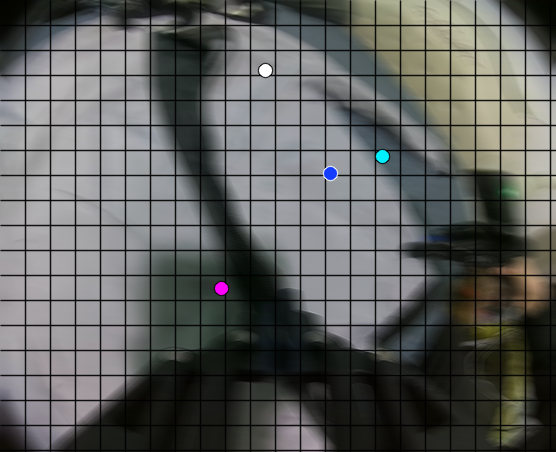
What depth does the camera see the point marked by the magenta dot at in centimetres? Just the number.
13.6
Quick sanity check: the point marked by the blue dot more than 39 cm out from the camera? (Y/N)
N
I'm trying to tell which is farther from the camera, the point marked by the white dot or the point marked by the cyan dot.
point marked by the cyan dot
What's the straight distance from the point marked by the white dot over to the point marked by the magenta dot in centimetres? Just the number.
27.4
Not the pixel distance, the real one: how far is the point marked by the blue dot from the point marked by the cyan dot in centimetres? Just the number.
16.6
